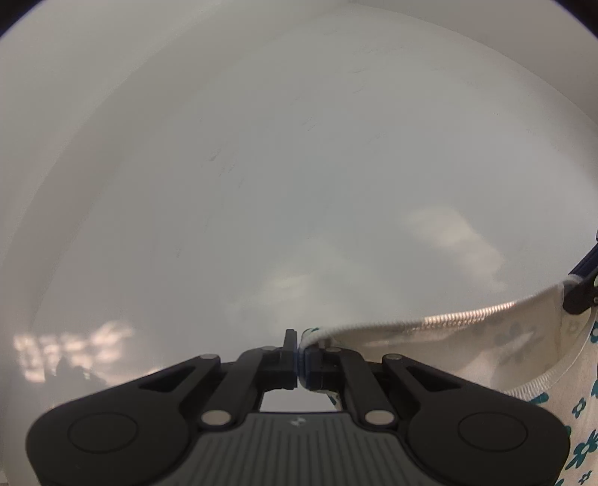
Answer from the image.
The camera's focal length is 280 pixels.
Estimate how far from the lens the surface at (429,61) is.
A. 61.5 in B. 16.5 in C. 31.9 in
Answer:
C
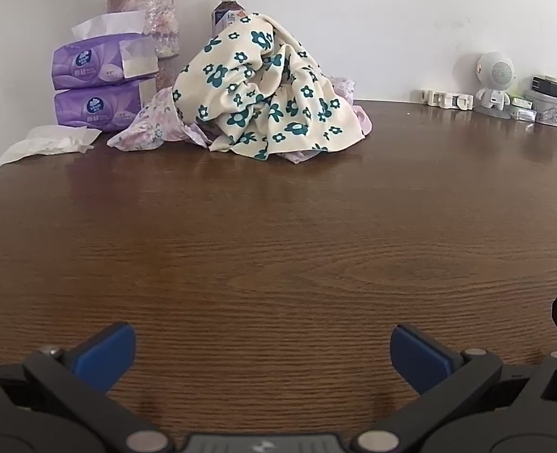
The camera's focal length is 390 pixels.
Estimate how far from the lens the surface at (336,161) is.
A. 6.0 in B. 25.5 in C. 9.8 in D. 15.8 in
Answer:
D
